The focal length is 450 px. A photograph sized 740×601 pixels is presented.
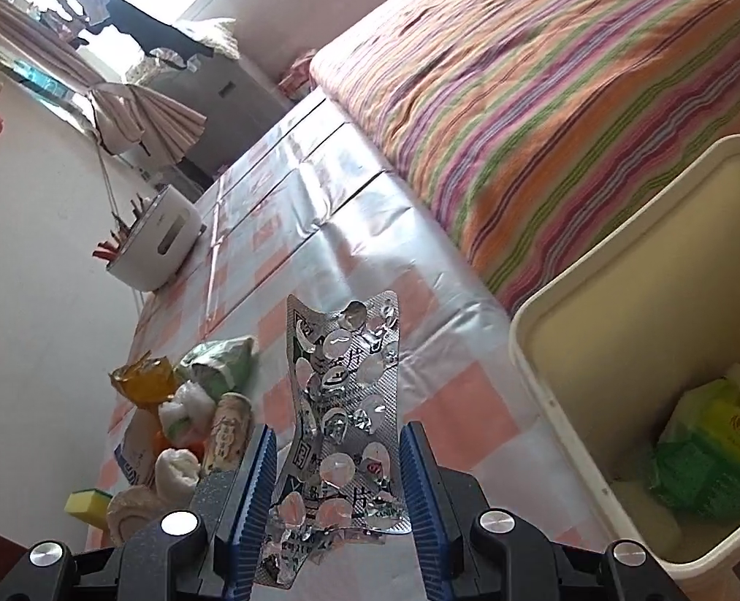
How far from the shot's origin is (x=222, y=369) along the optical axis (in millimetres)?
380

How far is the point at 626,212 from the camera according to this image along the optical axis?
1.128 ft

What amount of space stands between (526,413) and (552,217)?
0.187 metres

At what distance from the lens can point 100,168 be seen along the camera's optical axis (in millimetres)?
1439

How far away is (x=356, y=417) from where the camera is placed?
122 millimetres

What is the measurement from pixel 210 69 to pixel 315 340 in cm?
217.6

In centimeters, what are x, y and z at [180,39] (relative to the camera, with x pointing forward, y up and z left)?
(161.1, 117.0, 79.9)

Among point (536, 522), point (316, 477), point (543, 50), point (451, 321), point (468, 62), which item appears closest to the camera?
point (316, 477)

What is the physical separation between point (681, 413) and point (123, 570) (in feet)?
1.222

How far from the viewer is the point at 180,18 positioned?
2122mm

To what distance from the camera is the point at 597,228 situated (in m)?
0.345

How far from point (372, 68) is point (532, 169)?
0.614m

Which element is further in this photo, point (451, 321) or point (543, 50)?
point (543, 50)

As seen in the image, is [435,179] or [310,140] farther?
[310,140]

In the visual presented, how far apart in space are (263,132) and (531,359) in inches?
86.95

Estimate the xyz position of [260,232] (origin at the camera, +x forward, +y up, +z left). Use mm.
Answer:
(637, 100, 158)

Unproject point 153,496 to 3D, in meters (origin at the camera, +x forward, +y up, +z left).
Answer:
(0.317, -0.162, 0.179)

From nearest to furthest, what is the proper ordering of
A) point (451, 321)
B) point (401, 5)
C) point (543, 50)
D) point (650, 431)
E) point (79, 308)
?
1. point (451, 321)
2. point (650, 431)
3. point (543, 50)
4. point (79, 308)
5. point (401, 5)

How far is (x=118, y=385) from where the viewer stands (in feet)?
1.158

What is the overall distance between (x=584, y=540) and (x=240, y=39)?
9.266 feet

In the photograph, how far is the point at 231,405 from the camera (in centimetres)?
35.3

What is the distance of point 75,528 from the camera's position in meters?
0.618

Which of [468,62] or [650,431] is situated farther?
[468,62]
